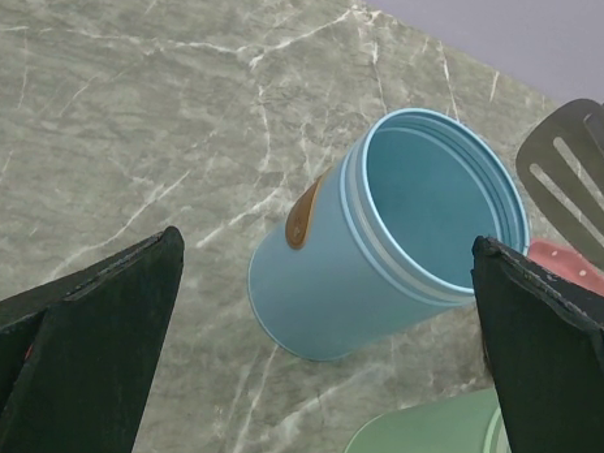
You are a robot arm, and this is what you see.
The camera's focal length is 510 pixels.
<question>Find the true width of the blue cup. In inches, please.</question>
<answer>Probably around 3.8in.</answer>
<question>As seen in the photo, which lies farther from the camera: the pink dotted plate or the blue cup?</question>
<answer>The pink dotted plate is the more distant one.</answer>
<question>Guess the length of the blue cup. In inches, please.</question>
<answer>around 7.3in</answer>
